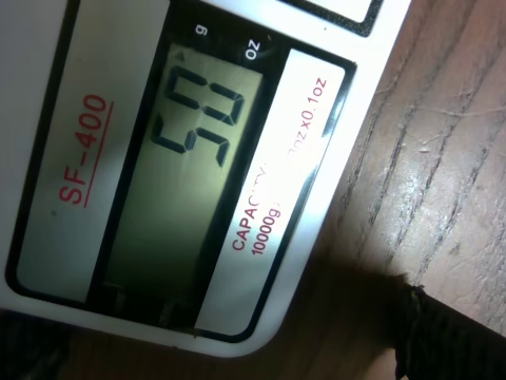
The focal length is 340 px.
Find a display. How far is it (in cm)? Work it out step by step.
Pixel: (208, 88)
Endpoints: (144, 292), (216, 60)
Apparent size = sqrt((216 - 144)^2 + (292 - 60)^2) = 243 px
Real size: about 5.3 cm
Depth = focal length * real size / apparent size = 340 * 5.3 / 243 = 7.4 cm
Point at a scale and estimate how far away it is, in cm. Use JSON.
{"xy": [129, 130], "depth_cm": 7.0}
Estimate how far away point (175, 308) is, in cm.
8.0
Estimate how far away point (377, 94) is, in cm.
8.5
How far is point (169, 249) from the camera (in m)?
0.076
